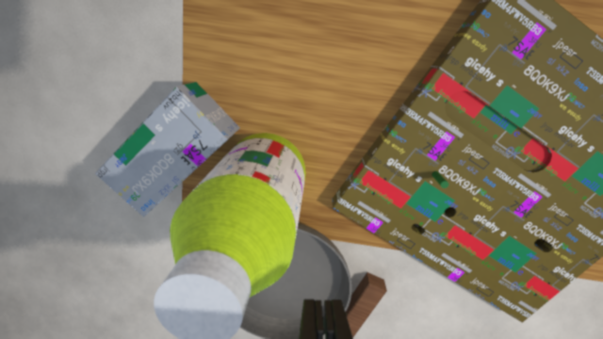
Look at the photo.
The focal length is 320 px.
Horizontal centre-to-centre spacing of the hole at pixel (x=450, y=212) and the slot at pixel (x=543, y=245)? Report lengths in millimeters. 69
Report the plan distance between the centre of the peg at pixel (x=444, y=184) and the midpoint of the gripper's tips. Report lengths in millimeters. 73
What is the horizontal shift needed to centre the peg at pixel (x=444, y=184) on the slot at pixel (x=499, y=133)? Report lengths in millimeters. 44
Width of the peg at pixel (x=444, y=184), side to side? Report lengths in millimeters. 5
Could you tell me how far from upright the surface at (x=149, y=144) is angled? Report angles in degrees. 90
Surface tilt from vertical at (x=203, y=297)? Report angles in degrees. 90
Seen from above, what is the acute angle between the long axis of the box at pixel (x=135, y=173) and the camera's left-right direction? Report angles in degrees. 42
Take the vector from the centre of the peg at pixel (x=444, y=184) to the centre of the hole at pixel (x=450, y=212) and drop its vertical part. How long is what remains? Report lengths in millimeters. 30
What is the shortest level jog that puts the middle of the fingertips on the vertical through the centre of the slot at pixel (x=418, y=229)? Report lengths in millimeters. 70
